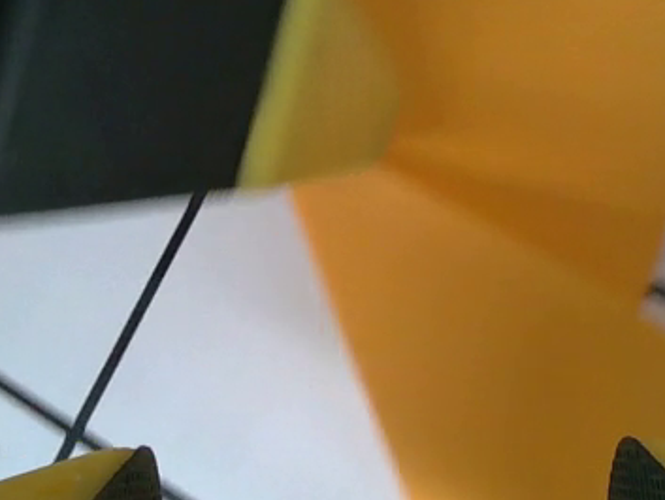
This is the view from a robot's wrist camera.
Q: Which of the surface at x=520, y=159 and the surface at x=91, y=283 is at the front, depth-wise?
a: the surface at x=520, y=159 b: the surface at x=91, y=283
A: a
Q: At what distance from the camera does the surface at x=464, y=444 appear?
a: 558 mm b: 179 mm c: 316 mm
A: b
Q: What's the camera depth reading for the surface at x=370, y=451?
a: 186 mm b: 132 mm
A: a
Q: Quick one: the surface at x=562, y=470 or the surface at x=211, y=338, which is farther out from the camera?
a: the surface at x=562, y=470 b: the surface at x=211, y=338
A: b
